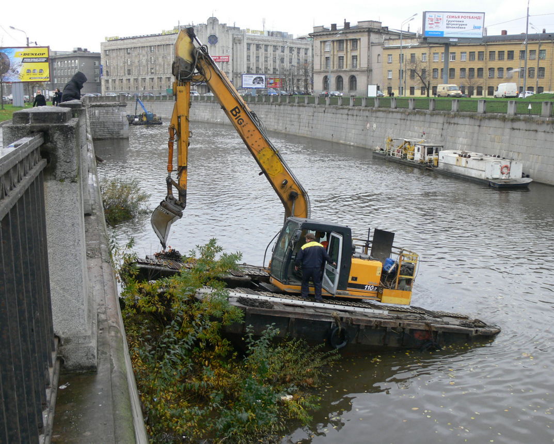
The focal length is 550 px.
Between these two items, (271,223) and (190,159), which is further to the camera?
(190,159)

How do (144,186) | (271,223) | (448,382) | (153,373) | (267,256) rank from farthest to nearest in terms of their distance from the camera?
1. (144,186)
2. (271,223)
3. (267,256)
4. (448,382)
5. (153,373)

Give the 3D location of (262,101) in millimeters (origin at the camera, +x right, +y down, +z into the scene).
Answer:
(-1873, -15045, 69062)

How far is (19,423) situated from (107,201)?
1792cm

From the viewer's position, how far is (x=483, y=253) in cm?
1759

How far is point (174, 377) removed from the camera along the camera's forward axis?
23.2ft

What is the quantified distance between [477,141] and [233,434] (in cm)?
3235

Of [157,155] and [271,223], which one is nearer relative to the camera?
[271,223]

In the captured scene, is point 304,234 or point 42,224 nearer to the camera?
point 42,224

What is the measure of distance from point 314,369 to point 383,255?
435 cm

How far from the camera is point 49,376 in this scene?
4.16 metres

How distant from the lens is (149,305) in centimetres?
869

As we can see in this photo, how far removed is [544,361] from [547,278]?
515 centimetres

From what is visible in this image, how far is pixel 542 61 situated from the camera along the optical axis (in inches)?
2790

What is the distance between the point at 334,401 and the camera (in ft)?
29.5

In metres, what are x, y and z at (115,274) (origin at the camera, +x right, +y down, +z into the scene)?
(-2.55, 0.82, 8.73)

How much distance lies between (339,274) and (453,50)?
76648 millimetres

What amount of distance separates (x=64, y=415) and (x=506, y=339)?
10.0 meters

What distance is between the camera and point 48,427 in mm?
3746

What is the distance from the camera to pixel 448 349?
1123cm

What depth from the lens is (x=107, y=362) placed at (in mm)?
4926

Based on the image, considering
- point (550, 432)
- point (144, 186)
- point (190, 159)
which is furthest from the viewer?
point (190, 159)

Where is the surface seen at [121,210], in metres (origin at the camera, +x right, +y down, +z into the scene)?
(-5.69, -0.41, 20.16)
